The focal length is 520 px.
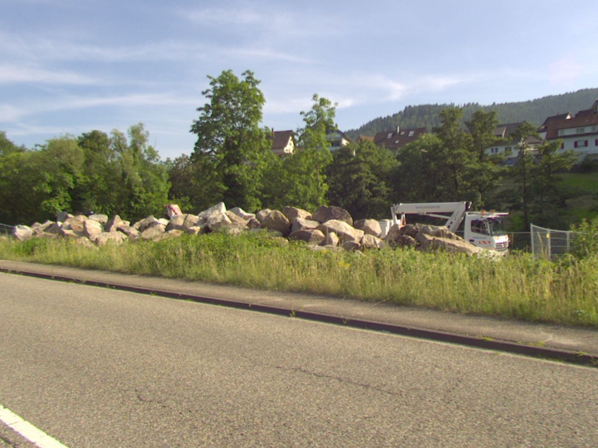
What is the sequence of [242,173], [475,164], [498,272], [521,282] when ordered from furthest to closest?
[475,164], [242,173], [498,272], [521,282]

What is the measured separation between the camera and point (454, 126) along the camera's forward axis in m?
72.2

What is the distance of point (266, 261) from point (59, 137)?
143ft

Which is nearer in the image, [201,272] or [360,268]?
[360,268]

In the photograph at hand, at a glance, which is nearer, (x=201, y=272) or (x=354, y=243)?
(x=201, y=272)

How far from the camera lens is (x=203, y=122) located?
4232cm

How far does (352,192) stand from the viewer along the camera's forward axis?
78.6m

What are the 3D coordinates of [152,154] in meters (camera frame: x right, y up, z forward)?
(-14.94, 6.93, 53.81)

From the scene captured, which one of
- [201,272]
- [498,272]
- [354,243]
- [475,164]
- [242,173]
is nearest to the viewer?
[498,272]

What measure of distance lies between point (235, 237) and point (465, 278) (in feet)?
29.9

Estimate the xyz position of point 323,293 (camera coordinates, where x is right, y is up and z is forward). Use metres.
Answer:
(0.46, -1.23, 9.42)

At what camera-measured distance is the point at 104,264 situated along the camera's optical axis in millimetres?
15077

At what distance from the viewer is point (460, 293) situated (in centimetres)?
813

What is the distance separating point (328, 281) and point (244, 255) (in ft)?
12.3

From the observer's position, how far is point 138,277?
44.4ft

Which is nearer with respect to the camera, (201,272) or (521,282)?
(521,282)

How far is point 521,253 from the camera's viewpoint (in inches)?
341

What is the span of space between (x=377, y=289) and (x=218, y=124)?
38.7m

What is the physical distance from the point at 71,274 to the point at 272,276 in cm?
752

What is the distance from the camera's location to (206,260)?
12797 mm

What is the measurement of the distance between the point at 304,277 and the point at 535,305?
184 inches

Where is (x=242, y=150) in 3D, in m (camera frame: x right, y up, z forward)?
(-4.63, 5.98, 43.40)

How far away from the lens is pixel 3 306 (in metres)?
9.90
